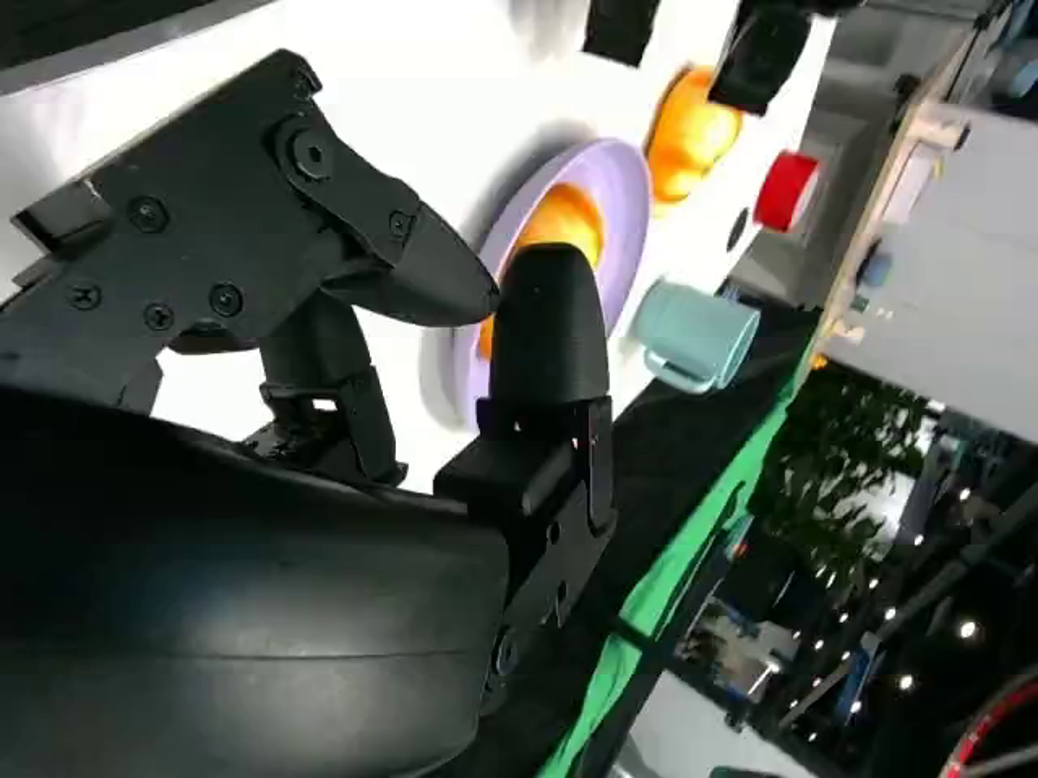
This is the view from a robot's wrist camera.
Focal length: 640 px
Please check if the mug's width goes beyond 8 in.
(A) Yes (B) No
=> (B)
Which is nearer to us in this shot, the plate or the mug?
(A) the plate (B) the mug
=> (A)
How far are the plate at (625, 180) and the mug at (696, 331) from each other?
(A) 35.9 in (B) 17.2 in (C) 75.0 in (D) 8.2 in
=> (D)
